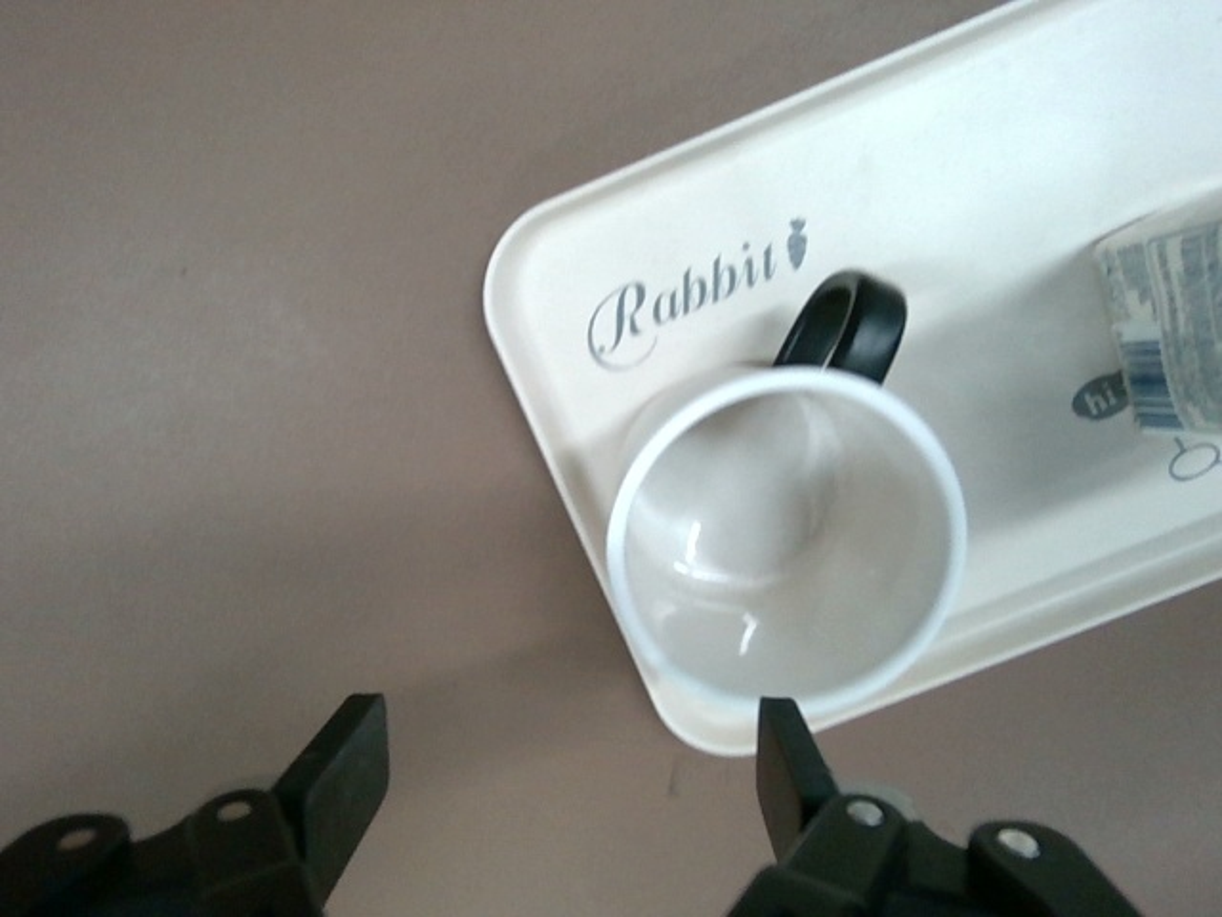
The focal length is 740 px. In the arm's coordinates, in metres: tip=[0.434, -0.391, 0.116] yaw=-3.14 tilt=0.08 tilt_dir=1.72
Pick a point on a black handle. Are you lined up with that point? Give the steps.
Black handle: pixel (846, 329)
Where the gripper would land: (586, 572)
Error right in the image ≈ 0.074 m
Error up in the image ≈ 0.090 m
Image right, in the arm's axes = (cos(yaw), sin(yaw)) = (cos(-3.14), sin(-3.14)) = (-1.000, -0.002)
Image up, in the arm's axes = (-sin(yaw), cos(yaw)) = (0.002, -1.000)
Move = error right × image right + error up × image up = 0.074 × (-1.000, -0.002) + 0.090 × (0.002, -1.000) = (-0.074, -0.090) m
Goal = tip + move = (0.434, -0.391) + (-0.074, -0.090) = (0.360, -0.481) m
Length of the move = √((-0.074)² + (-0.090)²) = 0.117 m
Lined up (within 0.02 m)? 0.117 ≥ 0.02, so no
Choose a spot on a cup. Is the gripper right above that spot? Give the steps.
Cup: pixel (787, 526)
Where the gripper would land: (586, 572)
Error right in the image ≈ 0.076 m
Error up in the image ≈ 0.018 m
Image right, in the arm's axes = (cos(yaw), sin(yaw)) = (cos(-3.14), sin(-3.14)) = (-1.000, -0.002)
Image up, in the arm's axes = (-sin(yaw), cos(yaw)) = (0.002, -1.000)
Move = error right × image right + error up × image up = 0.076 × (-1.000, -0.002) + 0.018 × (0.002, -1.000) = (-0.076, -0.018) m
Goal = tip + move = (0.434, -0.391) + (-0.076, -0.018) = (0.358, -0.409) m
Length of the move = √((-0.076)² + (-0.018)²) = 0.078 m
Lined up (within 0.02 m)? 0.078 ≥ 0.02, so no
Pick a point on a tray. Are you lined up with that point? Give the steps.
Tray: pixel (961, 170)
Where the gripper would land: (586, 572)
Error right in the image ≈ 0.134 m
Error up in the image ≈ 0.145 m
Image right, in the arm's axes = (cos(yaw), sin(yaw)) = (cos(-3.14), sin(-3.14)) = (-1.000, -0.002)
Image up, in the arm's axes = (-sin(yaw), cos(yaw)) = (0.002, -1.000)
Move = error right × image right + error up × image up = 0.134 × (-1.000, -0.002) + 0.145 × (0.002, -1.000) = (-0.134, -0.145) m
Goal = tip + move = (0.434, -0.391) + (-0.134, -0.145) = (0.300, -0.536) m
Length of the move = √((-0.134)² + (-0.145)²) = 0.197 m
Lined up (within 0.02 m)? 0.197 ≥ 0.02, so no
